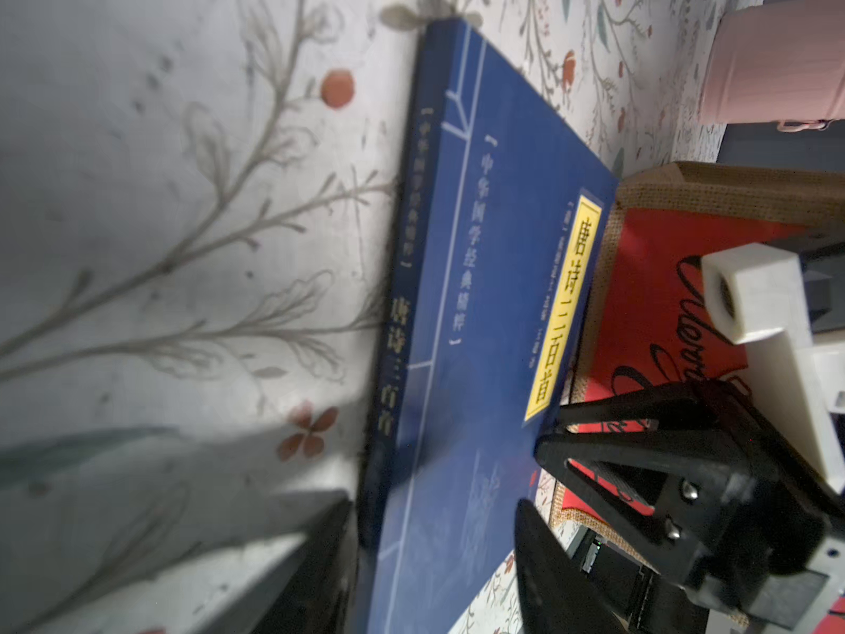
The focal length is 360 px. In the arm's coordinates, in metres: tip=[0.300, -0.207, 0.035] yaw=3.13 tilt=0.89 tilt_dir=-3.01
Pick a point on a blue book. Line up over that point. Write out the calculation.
Blue book: at (508, 190)
Going straight down, the gripper lands at: (417, 506)
Gap right in the picture ≈ 0.036 m
Gap up in the picture ≈ 0.077 m
Picture right, in the arm's axes = (cos(yaw), sin(yaw)) = (cos(3.13), sin(3.13)) = (-1.000, 0.012)
Picture up, in the arm's axes = (-sin(yaw), cos(yaw)) = (-0.012, -1.000)
Move = gap right × picture right + gap up × picture up = 0.036 × (-1.000, 0.012) + 0.077 × (-0.012, -1.000) = (-0.037, -0.077) m
New position = tip + move = (0.300, -0.207) + (-0.037, -0.077) = (0.263, -0.284) m
Length of the move = √((-0.037)² + (-0.077)²) = 0.085 m
Already lined up (within 0.02 m)? 0.085 ≥ 0.02, so no
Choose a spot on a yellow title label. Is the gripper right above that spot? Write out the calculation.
Yellow title label: at (589, 212)
Going straight down, the gripper lands at: (417, 506)
Gap right in the picture ≈ 0.107 m
Gap up in the picture ≈ 0.066 m
Picture right, in the arm's axes = (cos(yaw), sin(yaw)) = (cos(3.13), sin(3.13)) = (-1.000, 0.012)
Picture up, in the arm's axes = (-sin(yaw), cos(yaw)) = (-0.012, -1.000)
Move = gap right × picture right + gap up × picture up = 0.107 × (-1.000, 0.012) + 0.066 × (-0.012, -1.000) = (-0.108, -0.065) m
New position = tip + move = (0.300, -0.207) + (-0.108, -0.065) = (0.192, -0.272) m
Length of the move = √((-0.108)² + (-0.065)²) = 0.126 m
Lined up (within 0.02 m)? 0.126 ≥ 0.02, so no
